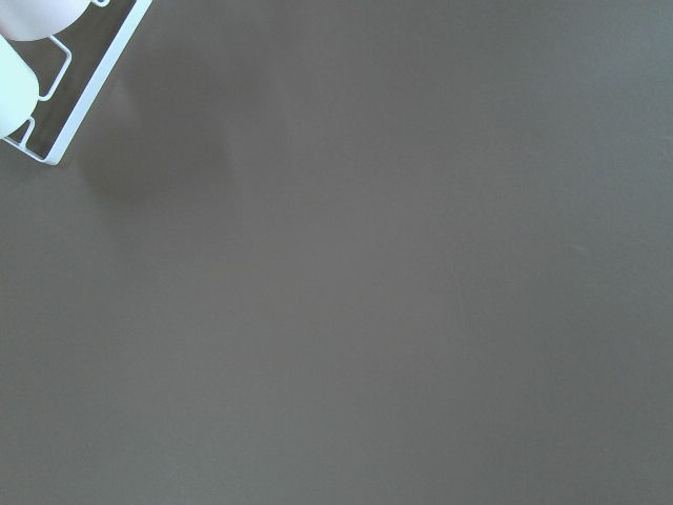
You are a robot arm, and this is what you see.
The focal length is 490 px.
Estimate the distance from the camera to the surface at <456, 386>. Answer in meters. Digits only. 0.358
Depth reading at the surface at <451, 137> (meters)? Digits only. 0.362
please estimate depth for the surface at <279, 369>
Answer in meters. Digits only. 0.369
